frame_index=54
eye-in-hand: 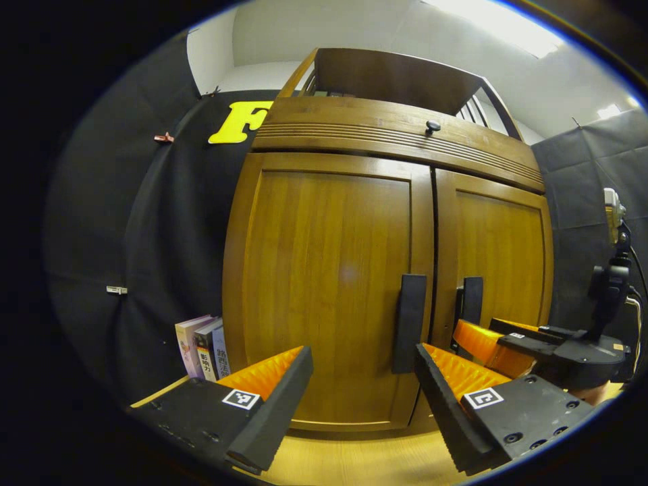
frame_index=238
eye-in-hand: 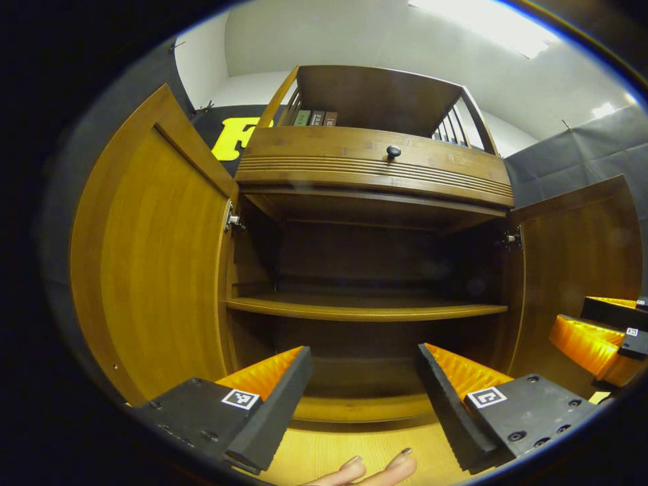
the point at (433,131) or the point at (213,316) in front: the point at (213,316)
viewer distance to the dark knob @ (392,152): 0.340 meters
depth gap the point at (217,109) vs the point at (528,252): 0.673 meters
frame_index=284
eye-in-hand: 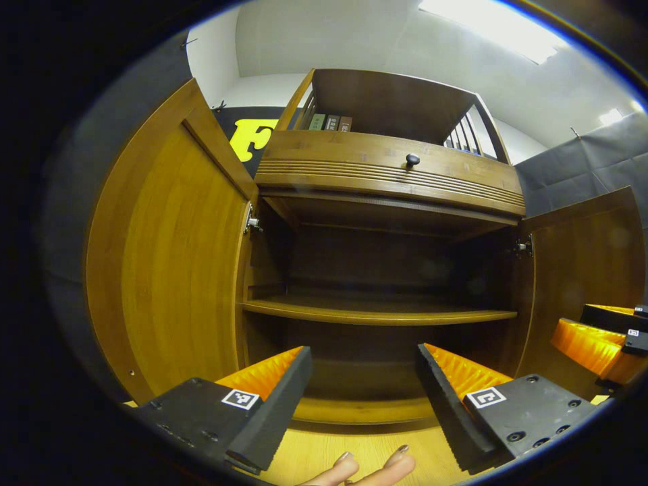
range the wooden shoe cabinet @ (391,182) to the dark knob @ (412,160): 0.066 meters
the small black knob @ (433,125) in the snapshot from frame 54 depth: 0.272 meters
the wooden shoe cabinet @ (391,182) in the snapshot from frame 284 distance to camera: 0.345 meters
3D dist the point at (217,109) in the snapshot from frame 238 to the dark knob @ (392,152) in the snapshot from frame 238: 1.224 meters
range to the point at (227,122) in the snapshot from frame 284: 0.928 meters
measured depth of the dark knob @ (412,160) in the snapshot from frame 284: 0.338 meters
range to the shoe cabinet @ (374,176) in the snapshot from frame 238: 0.347 meters
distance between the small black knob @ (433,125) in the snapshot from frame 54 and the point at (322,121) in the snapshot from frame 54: 0.182 meters
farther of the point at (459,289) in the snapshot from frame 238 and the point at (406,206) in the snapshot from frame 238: the point at (459,289) in the snapshot from frame 238
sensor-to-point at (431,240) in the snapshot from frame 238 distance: 0.631 meters
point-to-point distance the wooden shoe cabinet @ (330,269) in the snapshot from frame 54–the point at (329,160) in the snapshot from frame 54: 0.170 meters
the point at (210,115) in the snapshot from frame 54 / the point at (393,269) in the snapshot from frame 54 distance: 1.130 meters
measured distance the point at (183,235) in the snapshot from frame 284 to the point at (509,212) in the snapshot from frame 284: 0.530 meters
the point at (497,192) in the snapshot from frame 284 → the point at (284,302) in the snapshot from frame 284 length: 0.508 meters
